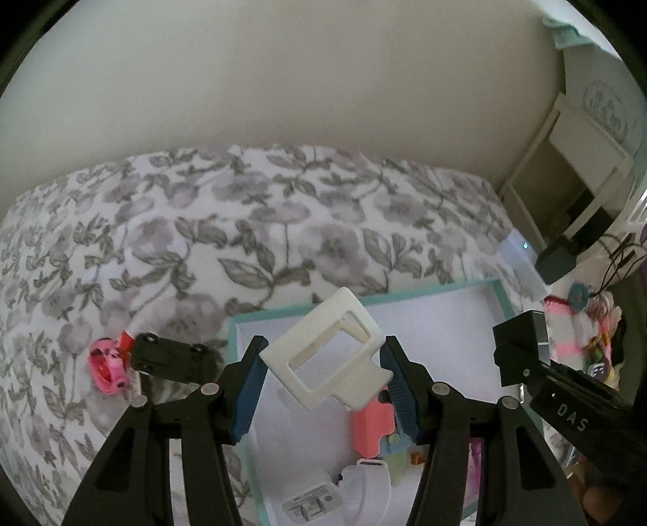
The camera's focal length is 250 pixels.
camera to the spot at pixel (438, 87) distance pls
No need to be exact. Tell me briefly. It's about 29 cm away.
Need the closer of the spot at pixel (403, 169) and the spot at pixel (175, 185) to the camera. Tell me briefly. The spot at pixel (175, 185).
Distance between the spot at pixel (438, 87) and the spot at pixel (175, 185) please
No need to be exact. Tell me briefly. The distance is about 44 cm.
